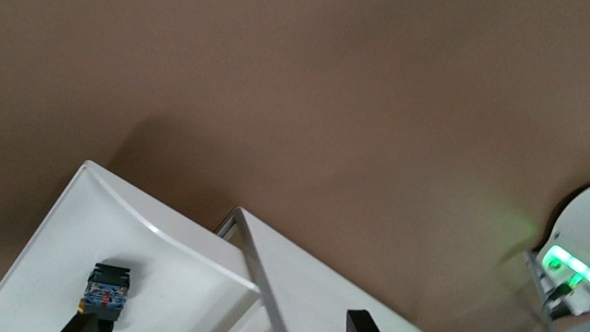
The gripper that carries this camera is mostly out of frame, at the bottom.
Prompt: Does the end effector need a leftward or rightward shift to align with the button at (108, 292)?
Response: Left, I think.

Prompt: At what distance from the camera does the drawer at (40, 305) appear?
Response: Around 38.6 cm.

Prompt: From the tips of the fingers, how far forward along the approach axis is the button at (108, 292)?
Response: 20.4 cm or so.

Prompt: Left or right of the claw is the drawer at (40, 305)?
Response: My answer: left.

